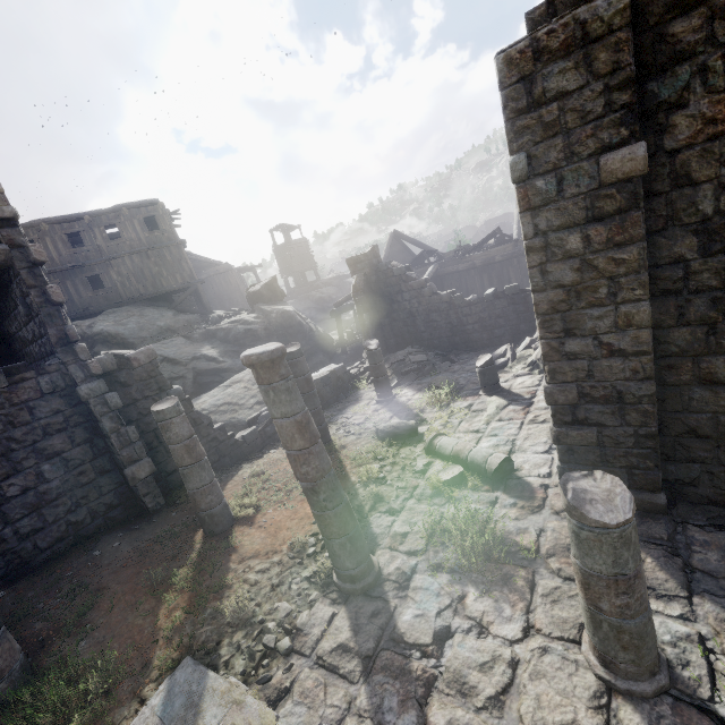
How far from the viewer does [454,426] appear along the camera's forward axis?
978cm

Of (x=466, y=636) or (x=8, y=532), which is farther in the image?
(x=8, y=532)

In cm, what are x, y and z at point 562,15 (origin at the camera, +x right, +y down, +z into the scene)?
(214, -372, 388)

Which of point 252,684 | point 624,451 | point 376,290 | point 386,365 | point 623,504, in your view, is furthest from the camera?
point 376,290

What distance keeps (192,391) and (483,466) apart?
49.9 feet

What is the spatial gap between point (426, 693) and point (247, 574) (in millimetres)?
3523

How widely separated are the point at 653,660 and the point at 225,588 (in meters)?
5.75

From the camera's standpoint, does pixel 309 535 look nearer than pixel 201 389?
Yes

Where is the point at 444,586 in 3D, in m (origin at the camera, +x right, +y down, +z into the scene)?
(1.18, 3.22, 5.22)

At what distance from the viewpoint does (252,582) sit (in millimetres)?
6082

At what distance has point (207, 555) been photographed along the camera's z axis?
6898mm

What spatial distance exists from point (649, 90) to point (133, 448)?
1058 centimetres

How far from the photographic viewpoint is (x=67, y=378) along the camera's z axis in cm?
788

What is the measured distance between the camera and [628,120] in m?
3.93

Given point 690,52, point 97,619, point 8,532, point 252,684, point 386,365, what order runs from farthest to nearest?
point 386,365, point 8,532, point 97,619, point 252,684, point 690,52

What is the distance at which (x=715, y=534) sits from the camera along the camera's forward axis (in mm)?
4840

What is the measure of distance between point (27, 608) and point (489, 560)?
7656 mm

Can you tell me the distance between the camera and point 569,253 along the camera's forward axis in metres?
4.68

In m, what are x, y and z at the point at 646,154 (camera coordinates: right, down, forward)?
(3.08, -2.26, 3.94)

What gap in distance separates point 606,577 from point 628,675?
1.22 meters

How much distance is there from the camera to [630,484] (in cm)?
544

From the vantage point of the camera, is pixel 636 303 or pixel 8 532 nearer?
pixel 636 303

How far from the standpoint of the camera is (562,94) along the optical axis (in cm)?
411
